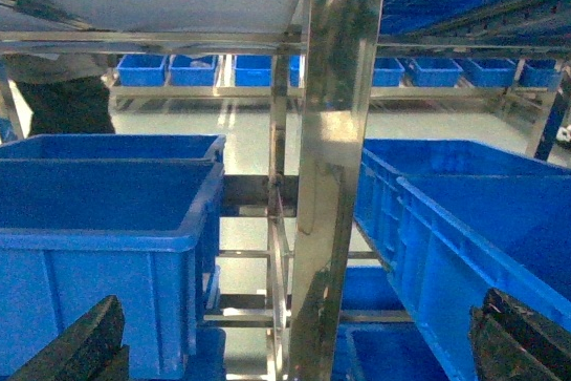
<question>How far off is the blue tray near (28, 239) from whoever took this picture (inches)? Round it.</question>
<answer>15</answer>
<question>Please say if the blue tray near (28, 239) is on the left or right of the tool.</question>
<answer>left</answer>
